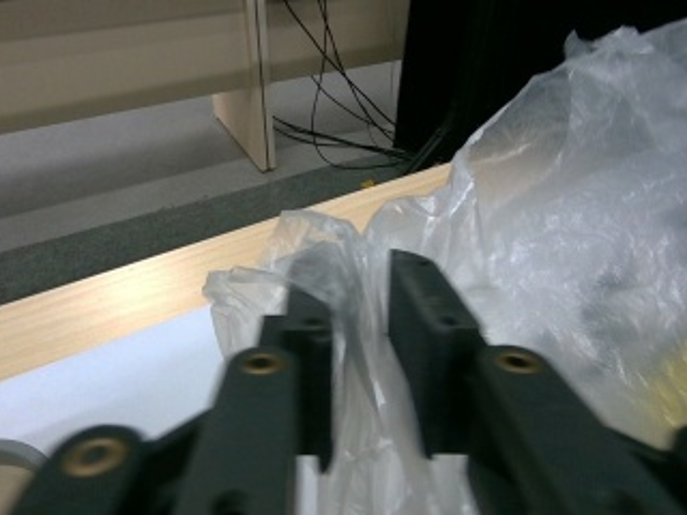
point 125,121 camera distance: 6.9 ft
range delta point 119,189 minus point 492,52: 1.4 ft
true distance point 80,391 to point 492,52: 4.2 ft
point 125,121 to point 119,189 dist: 2.0 ft
point 340,61 distance from viewpoint: 5.3 ft
viewer distance to point 80,391: 0.9 ft
point 99,91 camera depth: 4.3 ft
